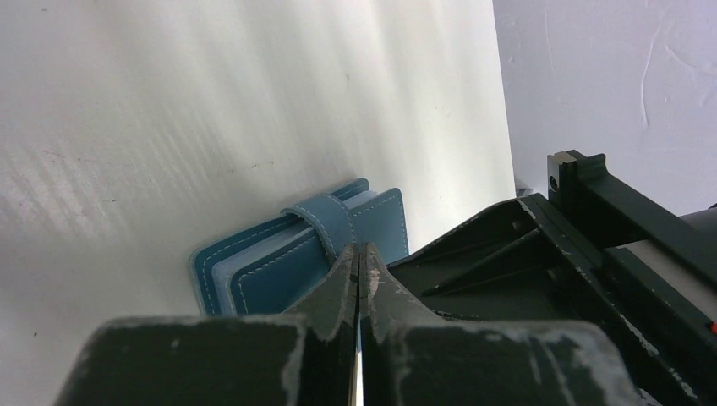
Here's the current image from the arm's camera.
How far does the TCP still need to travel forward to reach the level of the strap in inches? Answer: Around 0.5 inches to go.
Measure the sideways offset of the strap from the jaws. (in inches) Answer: 0.6 inches left, roughly.
